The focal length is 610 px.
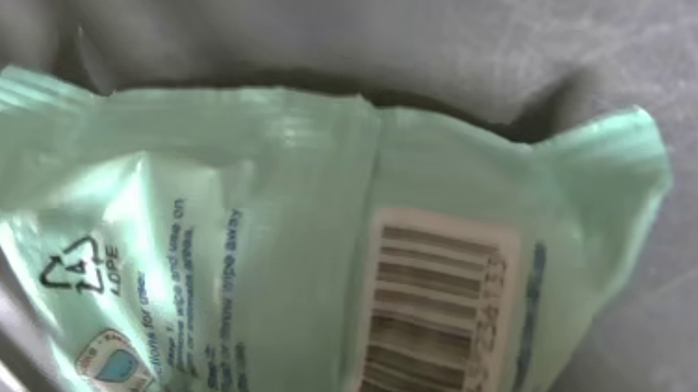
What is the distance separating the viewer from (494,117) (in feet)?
0.28

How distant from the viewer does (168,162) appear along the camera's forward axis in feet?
0.26

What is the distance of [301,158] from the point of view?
0.257 feet

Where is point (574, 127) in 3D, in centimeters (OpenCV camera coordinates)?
(3.0, -0.9, 8.5)

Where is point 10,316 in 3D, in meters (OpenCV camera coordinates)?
(-0.061, 0.022, 0.102)

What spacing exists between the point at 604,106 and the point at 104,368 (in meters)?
0.08

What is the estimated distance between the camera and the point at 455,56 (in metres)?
0.08

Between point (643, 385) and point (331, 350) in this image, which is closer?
point (331, 350)

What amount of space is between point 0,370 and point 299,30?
0.08 meters

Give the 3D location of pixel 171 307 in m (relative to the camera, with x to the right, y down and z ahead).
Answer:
(-0.023, 0.015, 0.077)

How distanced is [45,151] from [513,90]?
0.07 meters

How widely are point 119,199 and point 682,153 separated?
76 mm

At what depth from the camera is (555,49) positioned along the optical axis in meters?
0.08

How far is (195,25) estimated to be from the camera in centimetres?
8.3

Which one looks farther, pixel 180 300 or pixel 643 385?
pixel 643 385

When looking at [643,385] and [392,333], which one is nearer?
[392,333]

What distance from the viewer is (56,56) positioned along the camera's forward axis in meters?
0.09

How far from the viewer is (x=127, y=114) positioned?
85 millimetres

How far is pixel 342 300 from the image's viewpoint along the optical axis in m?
0.07

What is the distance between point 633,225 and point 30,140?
0.09m
